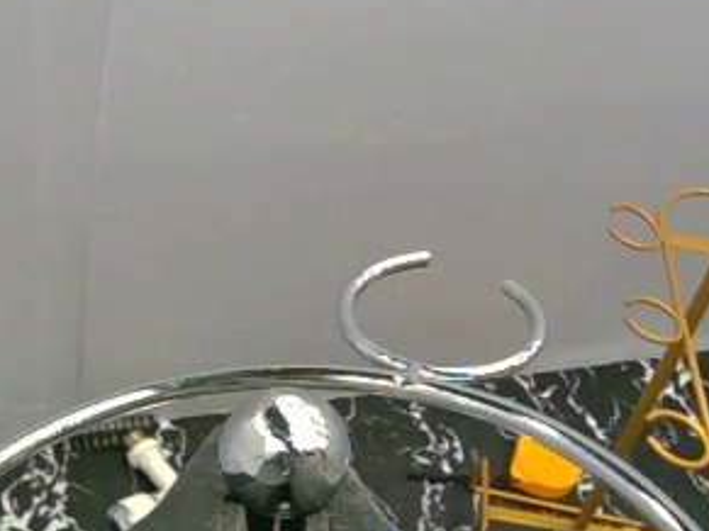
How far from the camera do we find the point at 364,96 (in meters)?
0.709

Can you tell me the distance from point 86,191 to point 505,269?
1.190ft

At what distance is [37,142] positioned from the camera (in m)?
0.647

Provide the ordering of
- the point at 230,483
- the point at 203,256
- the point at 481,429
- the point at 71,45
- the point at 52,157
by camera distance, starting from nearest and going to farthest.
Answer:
the point at 230,483 → the point at 71,45 → the point at 52,157 → the point at 203,256 → the point at 481,429

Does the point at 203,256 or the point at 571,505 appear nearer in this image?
the point at 203,256

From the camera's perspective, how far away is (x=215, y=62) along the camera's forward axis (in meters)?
0.653

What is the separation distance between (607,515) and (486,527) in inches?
4.44

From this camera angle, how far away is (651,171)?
33.83 inches

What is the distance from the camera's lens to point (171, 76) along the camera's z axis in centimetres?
64.9

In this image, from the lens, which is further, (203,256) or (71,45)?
(203,256)

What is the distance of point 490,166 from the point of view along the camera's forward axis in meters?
0.795

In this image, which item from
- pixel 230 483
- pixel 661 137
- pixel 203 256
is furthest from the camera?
pixel 661 137

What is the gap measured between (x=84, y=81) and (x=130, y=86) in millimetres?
29

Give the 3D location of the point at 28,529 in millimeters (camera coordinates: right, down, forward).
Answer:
(-242, 196, 758)

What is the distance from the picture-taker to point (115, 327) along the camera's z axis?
777mm

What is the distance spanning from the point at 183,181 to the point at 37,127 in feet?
0.352

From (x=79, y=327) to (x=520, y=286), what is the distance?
368mm

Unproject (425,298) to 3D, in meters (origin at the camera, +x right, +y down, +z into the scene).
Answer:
(0.057, 0.028, 0.872)

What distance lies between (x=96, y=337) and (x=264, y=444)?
0.692 meters

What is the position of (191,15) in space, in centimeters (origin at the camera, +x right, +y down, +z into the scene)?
(-9.7, -14.7, 62.6)

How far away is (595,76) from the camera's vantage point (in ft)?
2.521

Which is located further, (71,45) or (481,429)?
(481,429)

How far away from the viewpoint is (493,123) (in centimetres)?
76.5
